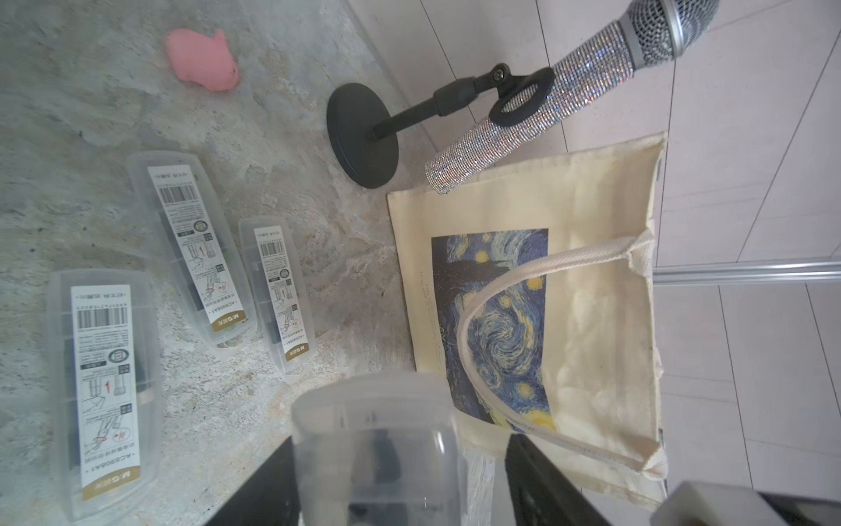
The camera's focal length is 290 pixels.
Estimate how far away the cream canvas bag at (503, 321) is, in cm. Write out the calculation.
True span ~ 26.6 cm
Opposite edges: (409, 322), (652, 321)
Span in the image = sqrt((652 - 409)**2 + (322 - 321)**2) = 243 px
Distance = focal length * true span / span in the image = 290 * 26.6 / 243 = 31.7 cm
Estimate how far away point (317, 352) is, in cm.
29.9
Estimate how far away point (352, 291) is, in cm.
33.8
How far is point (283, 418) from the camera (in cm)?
26.8
